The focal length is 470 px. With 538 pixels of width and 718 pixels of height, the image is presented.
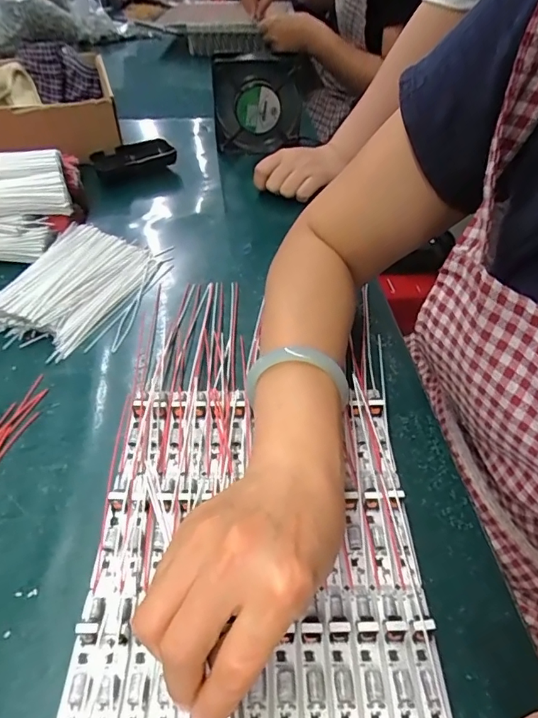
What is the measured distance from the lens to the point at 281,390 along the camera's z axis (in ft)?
0.961

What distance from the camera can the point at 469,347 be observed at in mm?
271

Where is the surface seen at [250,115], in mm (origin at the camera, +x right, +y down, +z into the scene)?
(-25, -324, 622)

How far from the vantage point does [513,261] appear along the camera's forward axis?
253mm

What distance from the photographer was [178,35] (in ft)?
3.591

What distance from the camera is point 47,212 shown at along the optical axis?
49.2 cm

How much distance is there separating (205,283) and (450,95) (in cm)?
27.7

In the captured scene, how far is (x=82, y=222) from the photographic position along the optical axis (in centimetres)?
51.1

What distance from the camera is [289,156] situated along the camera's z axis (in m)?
0.571

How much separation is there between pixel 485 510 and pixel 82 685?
0.294m

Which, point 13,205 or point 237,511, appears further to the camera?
point 13,205

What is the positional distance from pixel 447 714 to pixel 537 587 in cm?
15.0

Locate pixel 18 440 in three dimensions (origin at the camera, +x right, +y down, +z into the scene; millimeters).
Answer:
(-185, 60, 346)

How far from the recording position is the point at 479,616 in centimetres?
26.5

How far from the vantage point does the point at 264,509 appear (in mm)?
223

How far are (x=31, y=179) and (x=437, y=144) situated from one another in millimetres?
416

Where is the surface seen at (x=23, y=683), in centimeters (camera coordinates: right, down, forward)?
(-12.6, 16.7, 24.0)

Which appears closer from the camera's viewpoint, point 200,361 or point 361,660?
point 361,660

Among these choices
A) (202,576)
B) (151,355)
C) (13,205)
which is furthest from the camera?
(13,205)

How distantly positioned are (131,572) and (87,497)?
65 millimetres

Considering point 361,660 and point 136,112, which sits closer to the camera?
point 361,660

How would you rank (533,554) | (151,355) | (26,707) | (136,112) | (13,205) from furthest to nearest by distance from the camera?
(136,112) → (13,205) → (151,355) → (533,554) → (26,707)

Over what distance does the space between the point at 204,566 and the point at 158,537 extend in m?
0.092
